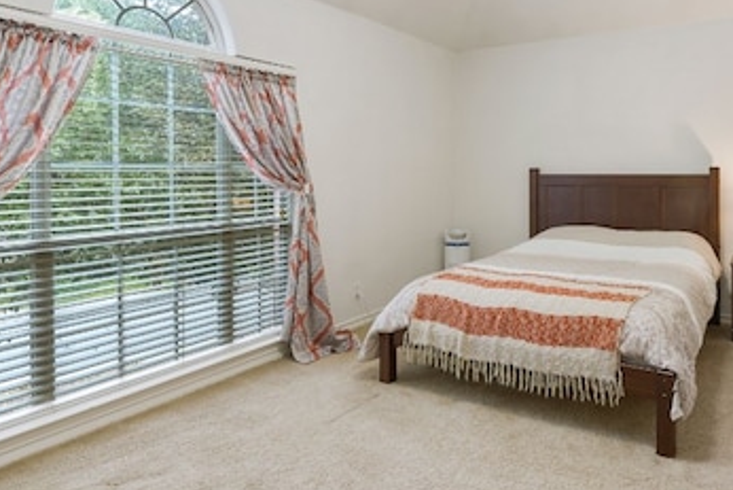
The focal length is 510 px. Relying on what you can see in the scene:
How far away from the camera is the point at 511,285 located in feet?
9.28

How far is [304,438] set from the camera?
273 centimetres

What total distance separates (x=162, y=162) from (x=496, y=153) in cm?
305

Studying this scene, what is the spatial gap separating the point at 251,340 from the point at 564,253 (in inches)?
86.3

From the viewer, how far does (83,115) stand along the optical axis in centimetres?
286

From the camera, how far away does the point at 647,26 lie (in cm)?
384

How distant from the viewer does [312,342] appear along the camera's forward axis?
3.79m

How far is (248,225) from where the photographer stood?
362 cm

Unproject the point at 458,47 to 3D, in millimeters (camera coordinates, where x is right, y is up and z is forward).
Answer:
(969, 2045, 5014)

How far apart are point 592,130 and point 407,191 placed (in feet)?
5.92

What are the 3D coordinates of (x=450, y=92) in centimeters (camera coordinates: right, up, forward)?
(90, 160, 514)

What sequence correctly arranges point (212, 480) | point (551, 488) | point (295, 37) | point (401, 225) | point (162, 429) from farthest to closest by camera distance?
point (401, 225) → point (295, 37) → point (162, 429) → point (212, 480) → point (551, 488)

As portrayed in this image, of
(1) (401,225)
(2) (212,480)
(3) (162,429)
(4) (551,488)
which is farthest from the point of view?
(1) (401,225)

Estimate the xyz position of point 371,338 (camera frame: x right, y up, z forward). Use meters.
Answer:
(0.08, -0.52, 3.20)

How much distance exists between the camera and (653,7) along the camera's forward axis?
364cm

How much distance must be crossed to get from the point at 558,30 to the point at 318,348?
339 centimetres

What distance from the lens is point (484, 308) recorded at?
2.72m

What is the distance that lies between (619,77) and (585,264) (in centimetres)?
201

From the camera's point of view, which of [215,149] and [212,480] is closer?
[212,480]

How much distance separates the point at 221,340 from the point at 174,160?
1.15 metres

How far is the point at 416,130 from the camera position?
188 inches

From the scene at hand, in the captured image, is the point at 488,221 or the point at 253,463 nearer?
the point at 253,463

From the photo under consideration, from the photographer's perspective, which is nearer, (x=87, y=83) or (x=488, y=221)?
(x=87, y=83)
